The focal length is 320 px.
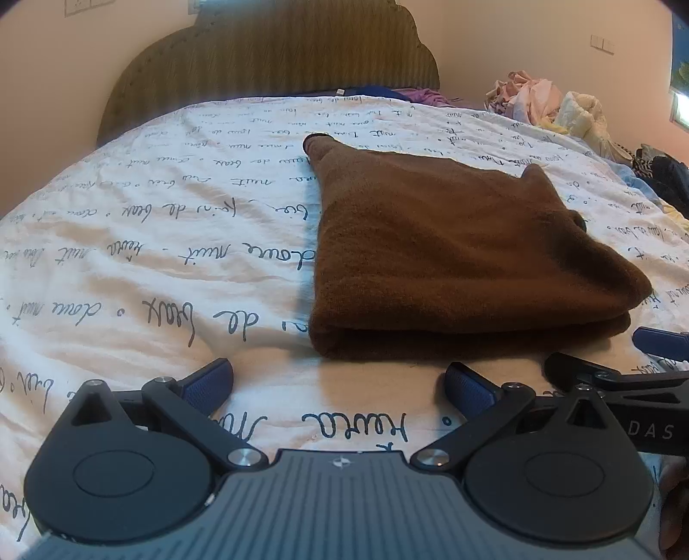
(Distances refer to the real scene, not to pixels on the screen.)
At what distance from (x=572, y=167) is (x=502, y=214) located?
417 millimetres

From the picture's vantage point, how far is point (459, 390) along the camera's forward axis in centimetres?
12.1

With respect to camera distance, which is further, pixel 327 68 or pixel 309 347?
pixel 327 68

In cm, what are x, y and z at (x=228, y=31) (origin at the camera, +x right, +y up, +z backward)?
(-39.4, 92.0, -81.7)

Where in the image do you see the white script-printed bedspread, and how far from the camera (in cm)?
(129, 267), 19.0 cm

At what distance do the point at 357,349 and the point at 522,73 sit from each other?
4.512ft

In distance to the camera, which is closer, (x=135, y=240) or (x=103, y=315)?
(x=103, y=315)

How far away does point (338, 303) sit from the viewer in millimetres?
136

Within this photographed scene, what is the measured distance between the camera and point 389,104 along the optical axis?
0.593 meters

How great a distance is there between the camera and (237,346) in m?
0.152

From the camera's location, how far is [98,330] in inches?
5.75

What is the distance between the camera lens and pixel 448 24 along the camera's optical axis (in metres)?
1.670

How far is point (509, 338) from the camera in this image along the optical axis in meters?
0.158

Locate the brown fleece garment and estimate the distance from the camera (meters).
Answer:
(465, 259), 0.167 meters

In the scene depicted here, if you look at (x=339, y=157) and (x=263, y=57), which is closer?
(x=339, y=157)

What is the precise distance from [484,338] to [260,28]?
4.306 ft

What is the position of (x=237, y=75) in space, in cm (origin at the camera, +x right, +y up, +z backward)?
(-37.3, 79.5, -95.4)

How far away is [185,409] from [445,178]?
24.5cm

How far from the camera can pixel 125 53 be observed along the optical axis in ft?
2.058
